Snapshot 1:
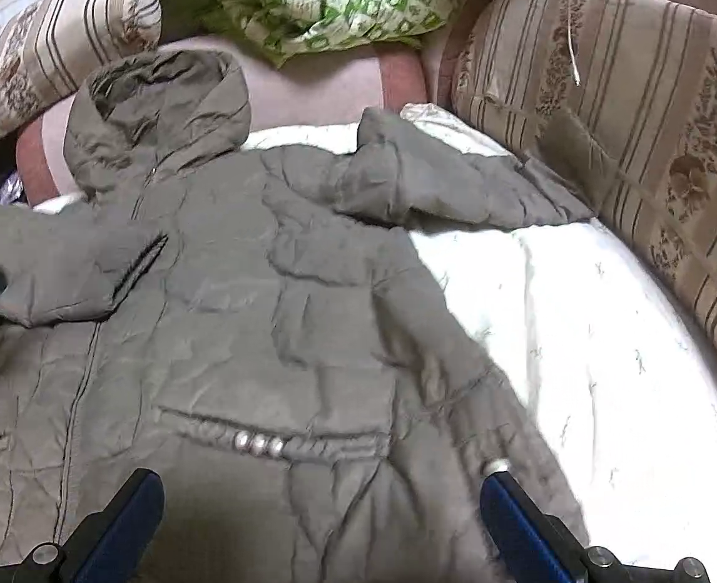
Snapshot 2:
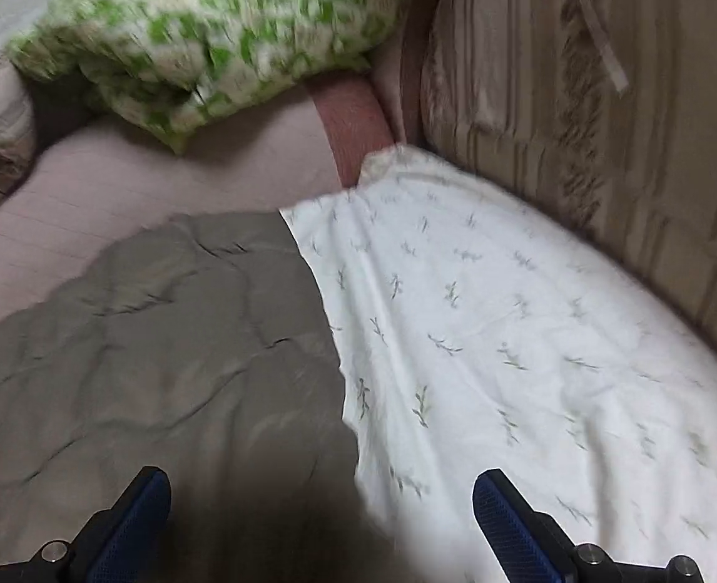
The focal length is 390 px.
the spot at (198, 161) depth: 0.425 metres.
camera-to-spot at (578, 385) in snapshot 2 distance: 0.221 metres.
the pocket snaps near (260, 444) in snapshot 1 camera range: 0.180 metres.
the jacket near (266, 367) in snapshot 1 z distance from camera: 0.217 metres.
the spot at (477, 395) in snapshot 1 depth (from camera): 0.170 metres.
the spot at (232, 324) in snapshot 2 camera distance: 0.189 metres.
